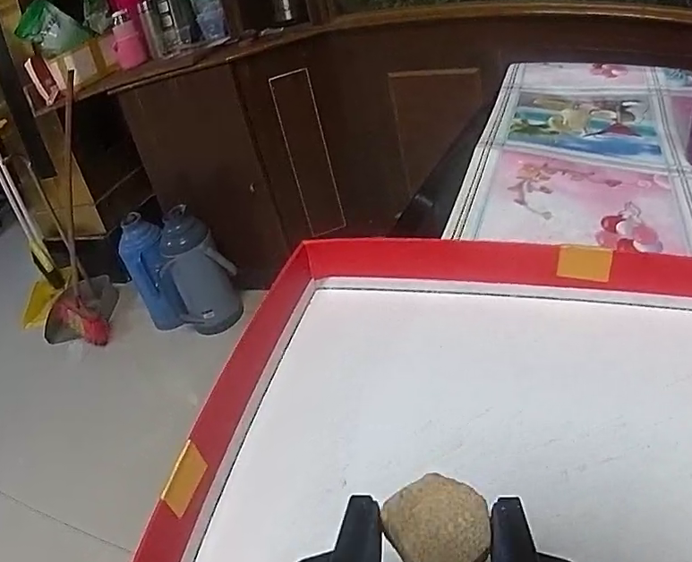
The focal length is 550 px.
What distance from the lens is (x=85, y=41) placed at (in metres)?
1.470

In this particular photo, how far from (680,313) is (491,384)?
98 mm

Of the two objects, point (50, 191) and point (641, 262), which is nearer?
point (641, 262)

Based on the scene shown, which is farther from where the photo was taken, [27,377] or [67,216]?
[67,216]

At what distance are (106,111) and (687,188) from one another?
6.130ft

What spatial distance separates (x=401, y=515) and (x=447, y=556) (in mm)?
14

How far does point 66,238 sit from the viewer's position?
185.5 cm

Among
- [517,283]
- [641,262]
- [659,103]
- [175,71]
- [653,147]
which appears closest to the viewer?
[641,262]

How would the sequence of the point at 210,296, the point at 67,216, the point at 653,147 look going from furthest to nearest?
1. the point at 67,216
2. the point at 210,296
3. the point at 653,147

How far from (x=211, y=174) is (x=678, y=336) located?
4.563 ft

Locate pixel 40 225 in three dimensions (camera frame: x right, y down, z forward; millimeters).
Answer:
(-1204, -260, 1932)

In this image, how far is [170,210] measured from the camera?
144.7cm

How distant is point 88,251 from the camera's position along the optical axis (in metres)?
1.892

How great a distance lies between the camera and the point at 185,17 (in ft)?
4.678

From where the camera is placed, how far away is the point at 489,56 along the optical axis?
3.787 ft

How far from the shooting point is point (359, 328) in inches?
9.74

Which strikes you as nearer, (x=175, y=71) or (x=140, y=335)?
(x=175, y=71)

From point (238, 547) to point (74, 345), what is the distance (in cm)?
181.7

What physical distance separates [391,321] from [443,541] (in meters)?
0.145

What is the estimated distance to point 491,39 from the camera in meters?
1.127

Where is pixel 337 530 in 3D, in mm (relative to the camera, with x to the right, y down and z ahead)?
(-5, 82, 169)

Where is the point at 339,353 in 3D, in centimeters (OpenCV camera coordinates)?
(-0.3, 3.1, 23.7)

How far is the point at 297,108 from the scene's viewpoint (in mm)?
1348
